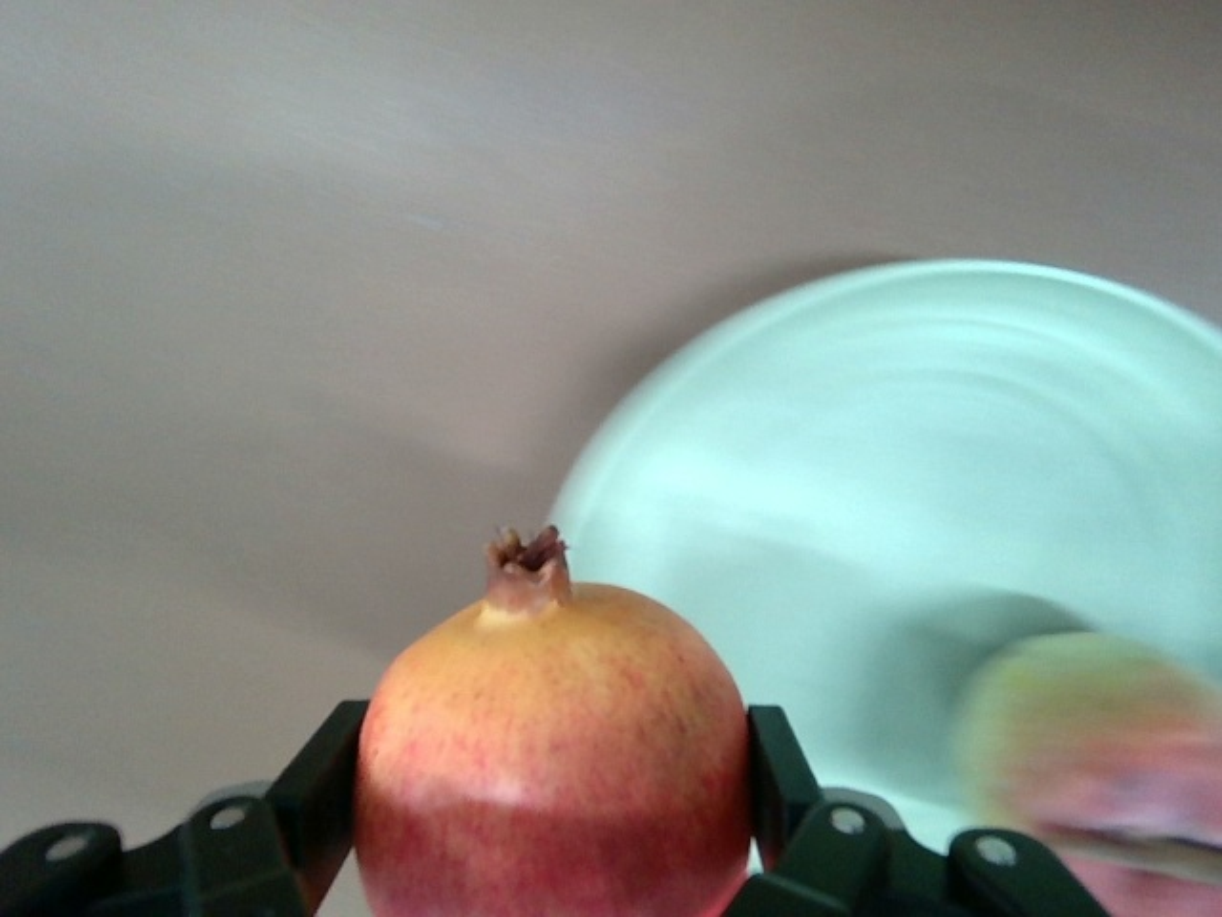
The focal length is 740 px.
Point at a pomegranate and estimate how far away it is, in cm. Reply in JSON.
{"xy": [554, 755], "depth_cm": 11.3}
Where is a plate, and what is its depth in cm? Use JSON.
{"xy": [913, 467], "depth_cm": 22.4}
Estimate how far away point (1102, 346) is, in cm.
20.2
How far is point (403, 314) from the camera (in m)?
0.23
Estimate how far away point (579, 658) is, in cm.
12.2
